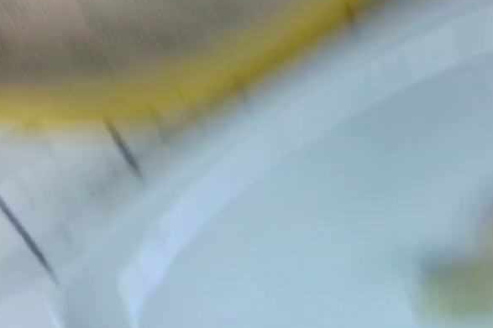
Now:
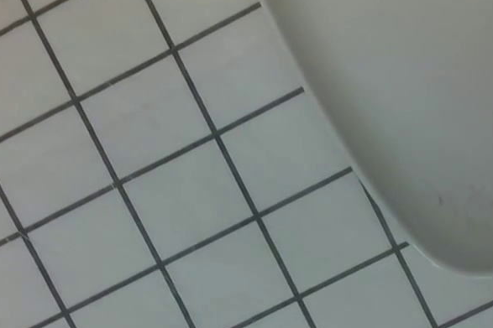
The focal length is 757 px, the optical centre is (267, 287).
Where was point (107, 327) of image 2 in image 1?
out of view
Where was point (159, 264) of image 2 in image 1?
out of view
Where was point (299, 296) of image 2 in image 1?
out of view
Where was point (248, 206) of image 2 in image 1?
out of view
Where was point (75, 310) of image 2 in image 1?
out of view
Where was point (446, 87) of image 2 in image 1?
out of view
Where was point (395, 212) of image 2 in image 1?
out of view
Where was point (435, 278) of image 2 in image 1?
out of view
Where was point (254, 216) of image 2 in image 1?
out of view
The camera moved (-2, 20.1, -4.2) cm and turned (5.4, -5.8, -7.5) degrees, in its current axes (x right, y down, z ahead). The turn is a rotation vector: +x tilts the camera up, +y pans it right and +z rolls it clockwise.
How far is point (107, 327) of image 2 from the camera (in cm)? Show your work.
In image 1: out of view, so can't triangulate
Depth by eye ≈ 33.1 cm
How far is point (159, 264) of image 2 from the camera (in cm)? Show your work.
In image 1: out of view, so can't triangulate
Depth by eye ≈ 32.9 cm
